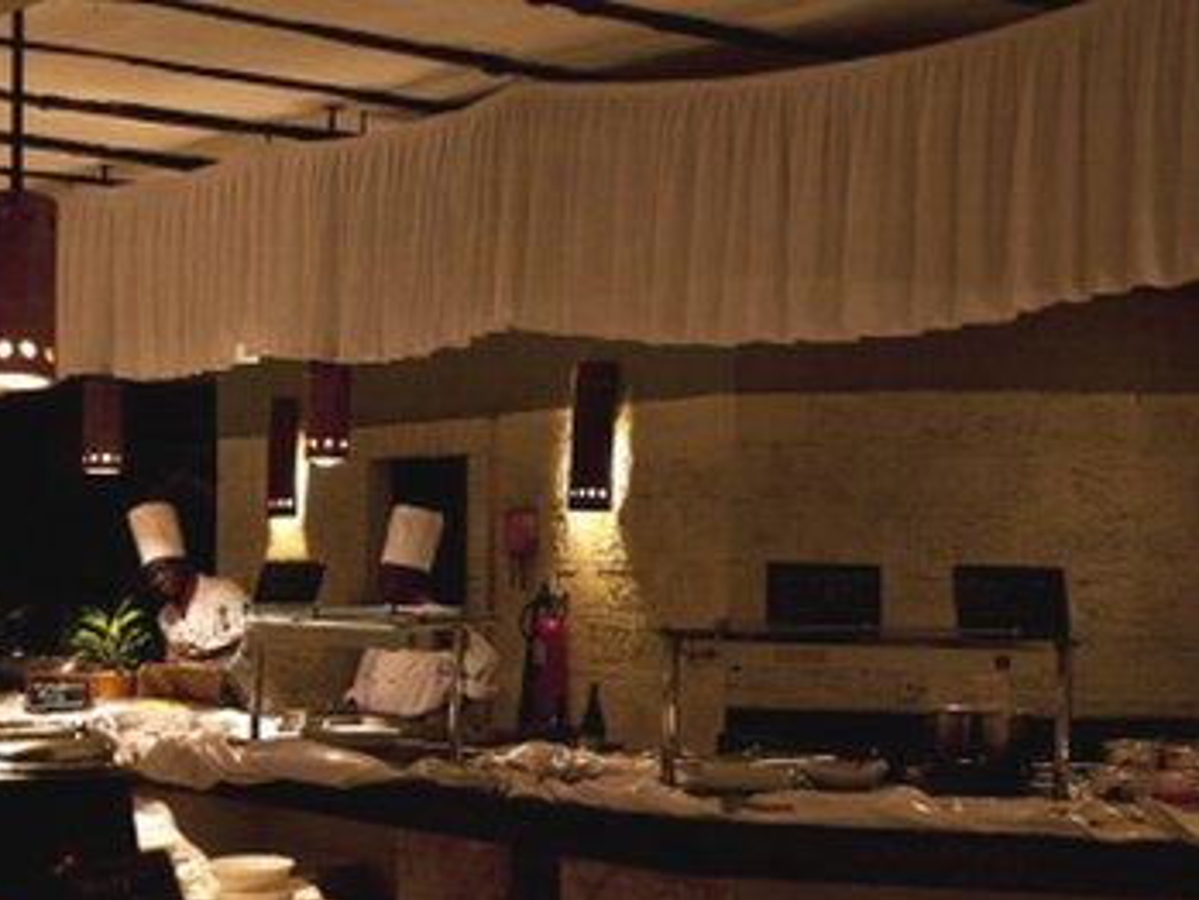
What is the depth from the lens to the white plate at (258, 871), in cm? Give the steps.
Edges: (210, 873), (295, 870)
Actual span parallel to the image plane ≈ 15.5 cm
Span in pixels = √((295 - 210)² + (873 - 870)²) = 85 px
Focal length ≈ 1960 px
Depth = focal length · actual span / span in pixels = 1960 · 15.5 / 85 = 357.4 cm
